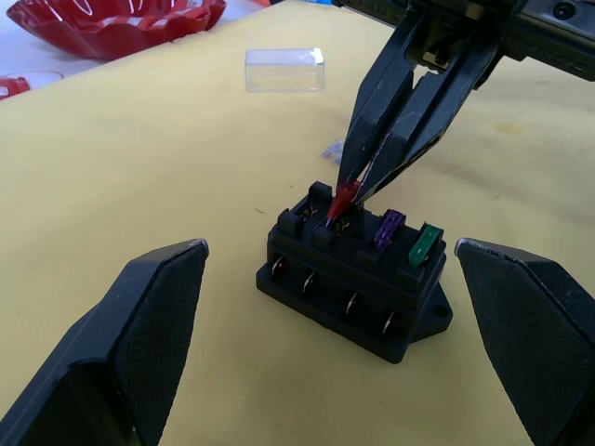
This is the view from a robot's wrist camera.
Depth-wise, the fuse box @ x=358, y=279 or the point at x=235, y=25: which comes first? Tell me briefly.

Pretty sure it's the fuse box @ x=358, y=279.

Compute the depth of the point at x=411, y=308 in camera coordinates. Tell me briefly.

I'd estimate 4.8 inches.

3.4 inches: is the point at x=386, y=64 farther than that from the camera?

Yes.

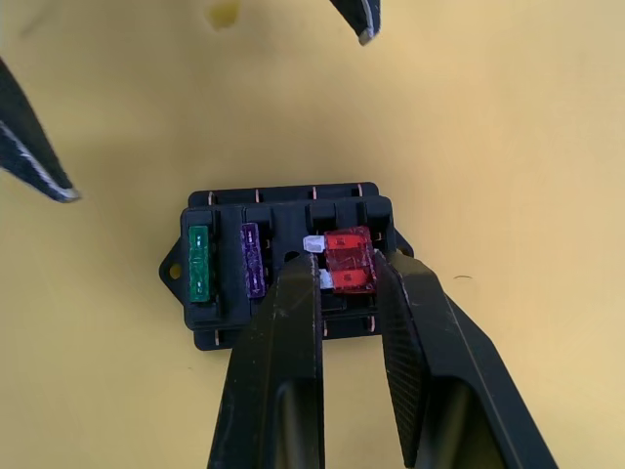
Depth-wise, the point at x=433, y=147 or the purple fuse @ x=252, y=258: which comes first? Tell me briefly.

Pretty sure it's the purple fuse @ x=252, y=258.

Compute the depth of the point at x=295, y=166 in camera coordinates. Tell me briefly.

I'd estimate 5.3 inches.

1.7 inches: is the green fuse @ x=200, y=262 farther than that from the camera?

Yes.

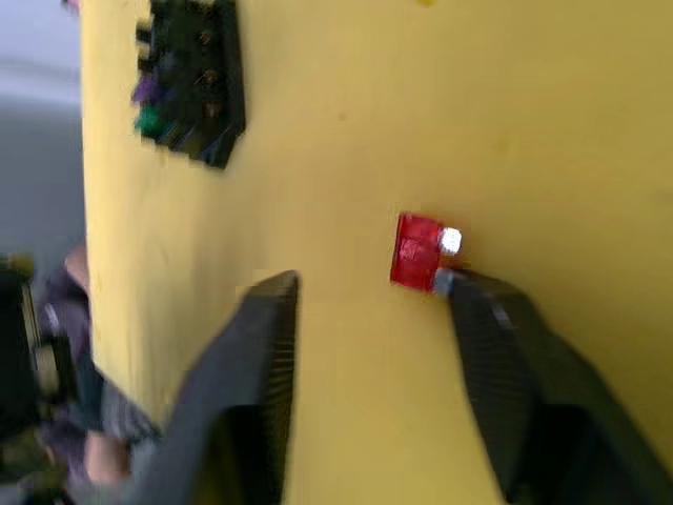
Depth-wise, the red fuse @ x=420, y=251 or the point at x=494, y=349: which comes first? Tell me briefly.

Pretty sure it's the point at x=494, y=349.

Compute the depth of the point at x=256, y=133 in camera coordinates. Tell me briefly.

I'd estimate 6.5 inches.

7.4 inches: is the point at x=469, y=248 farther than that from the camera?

No.

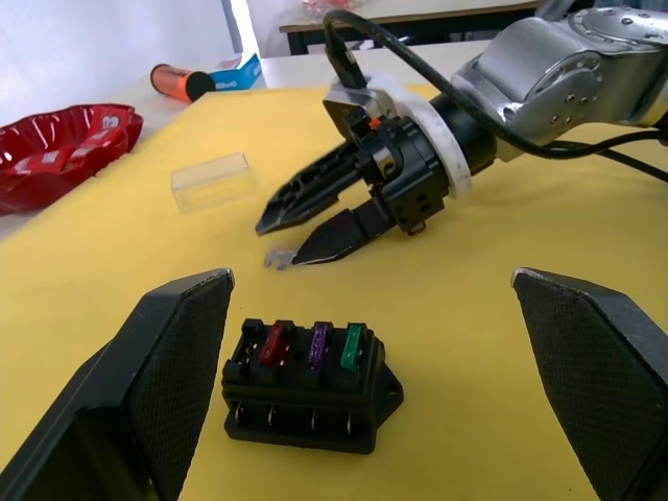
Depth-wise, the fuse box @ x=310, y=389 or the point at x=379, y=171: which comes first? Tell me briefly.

Pretty sure it's the fuse box @ x=310, y=389.

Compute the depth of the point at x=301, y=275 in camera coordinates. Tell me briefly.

I'd estimate 10.0 inches.

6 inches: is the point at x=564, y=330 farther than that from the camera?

No.

